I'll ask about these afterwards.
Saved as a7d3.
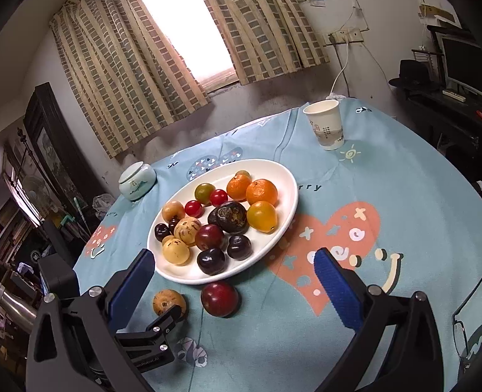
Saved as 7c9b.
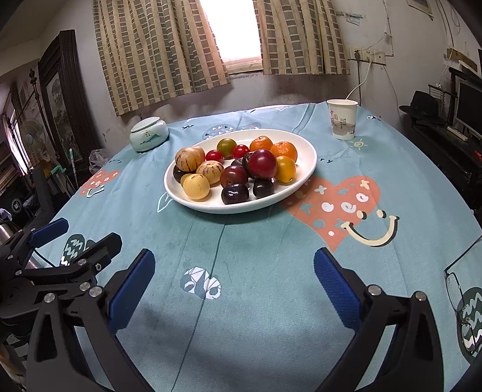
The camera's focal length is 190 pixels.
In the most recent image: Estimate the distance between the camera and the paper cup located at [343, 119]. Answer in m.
0.345
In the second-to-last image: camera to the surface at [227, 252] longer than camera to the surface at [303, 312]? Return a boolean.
True
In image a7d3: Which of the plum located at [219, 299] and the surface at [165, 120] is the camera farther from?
surface at [165, 120]
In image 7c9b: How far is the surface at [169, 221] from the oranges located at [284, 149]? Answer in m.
0.208
